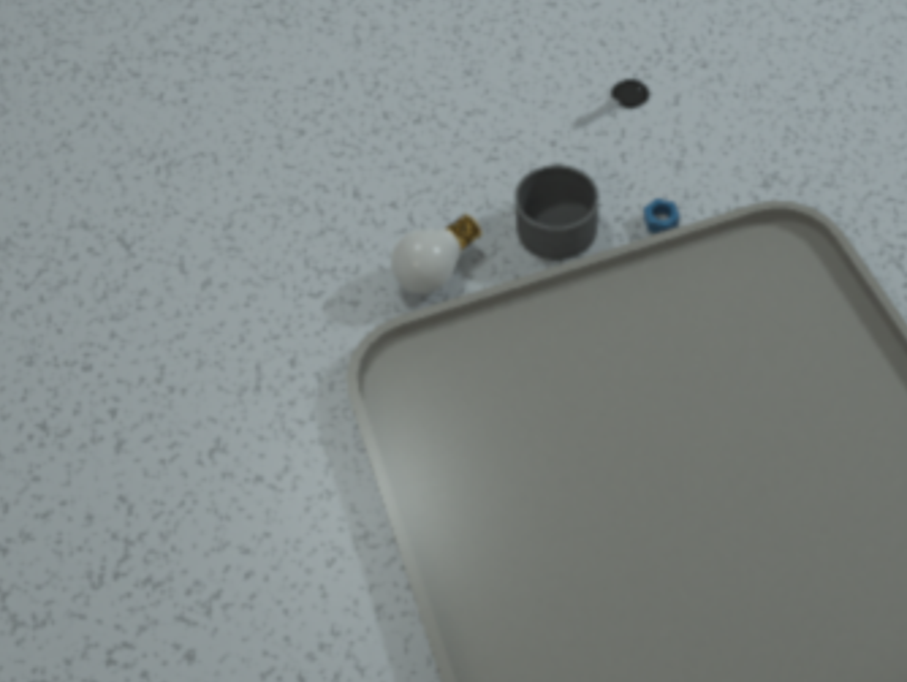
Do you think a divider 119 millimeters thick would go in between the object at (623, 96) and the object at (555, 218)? no
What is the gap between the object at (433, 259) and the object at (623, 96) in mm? 112 millimeters
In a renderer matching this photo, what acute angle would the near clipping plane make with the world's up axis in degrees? 56 degrees
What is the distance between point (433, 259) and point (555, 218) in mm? 90 millimeters
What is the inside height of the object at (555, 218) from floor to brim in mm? 26 millimeters
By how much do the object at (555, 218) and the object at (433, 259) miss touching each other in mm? 22 millimeters
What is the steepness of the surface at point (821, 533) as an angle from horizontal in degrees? 0 degrees
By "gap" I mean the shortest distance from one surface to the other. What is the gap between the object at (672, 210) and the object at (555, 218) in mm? 28 millimeters
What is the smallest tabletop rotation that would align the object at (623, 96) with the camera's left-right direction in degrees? 35 degrees
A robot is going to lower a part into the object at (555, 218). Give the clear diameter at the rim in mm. 45 millimeters
